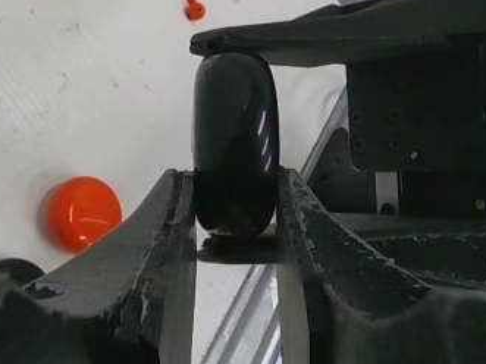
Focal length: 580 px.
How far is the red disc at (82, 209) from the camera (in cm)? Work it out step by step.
True size: about 4.5 cm
Opposite edges: (51, 231), (112, 190)
Size in the image = sqrt((112 - 51)^2 + (231 - 190)^2) = 73 px
Depth = focal length * true size / size in the image = 580 * 4.5 / 73 = 35.8 cm
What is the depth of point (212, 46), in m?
0.151
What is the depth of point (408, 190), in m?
0.205
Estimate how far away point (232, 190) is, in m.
0.129
